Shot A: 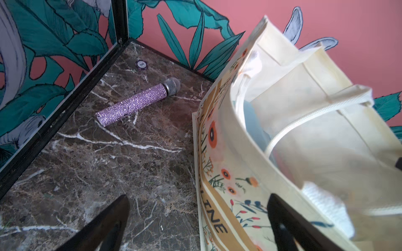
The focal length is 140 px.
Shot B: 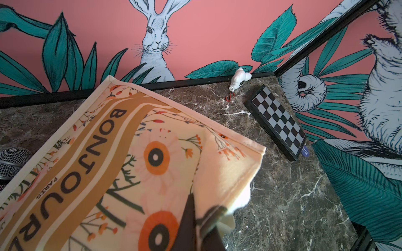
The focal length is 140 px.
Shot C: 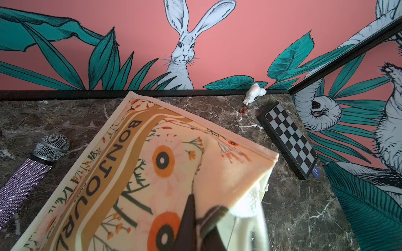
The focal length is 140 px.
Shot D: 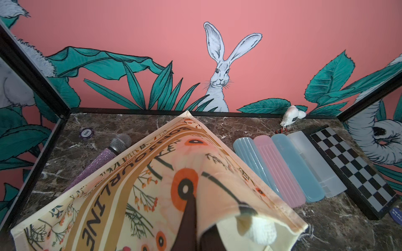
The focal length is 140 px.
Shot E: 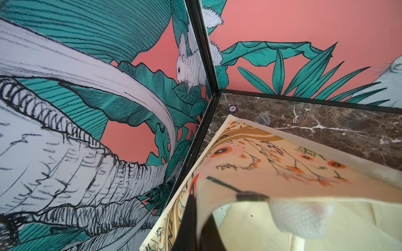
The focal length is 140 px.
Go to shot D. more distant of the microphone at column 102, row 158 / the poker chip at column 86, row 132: the poker chip
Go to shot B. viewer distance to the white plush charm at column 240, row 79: 52.9 centimetres
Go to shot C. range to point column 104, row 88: 42.4 centimetres
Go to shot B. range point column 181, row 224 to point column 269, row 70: 82.6 centimetres
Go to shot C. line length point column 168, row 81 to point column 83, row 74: 22.6 centimetres
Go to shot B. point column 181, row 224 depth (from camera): 6.7 centimetres
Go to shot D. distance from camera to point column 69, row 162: 39.1 centimetres
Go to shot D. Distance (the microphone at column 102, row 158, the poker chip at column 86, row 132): 13.4 centimetres
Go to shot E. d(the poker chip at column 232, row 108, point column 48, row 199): 54.5 centimetres
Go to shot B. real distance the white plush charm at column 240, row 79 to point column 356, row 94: 45.1 centimetres
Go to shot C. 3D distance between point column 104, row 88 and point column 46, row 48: 14.9 centimetres
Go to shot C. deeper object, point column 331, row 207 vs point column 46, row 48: point column 331, row 207
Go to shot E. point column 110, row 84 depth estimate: 25.9 centimetres
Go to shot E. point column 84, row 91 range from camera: 22.5 centimetres
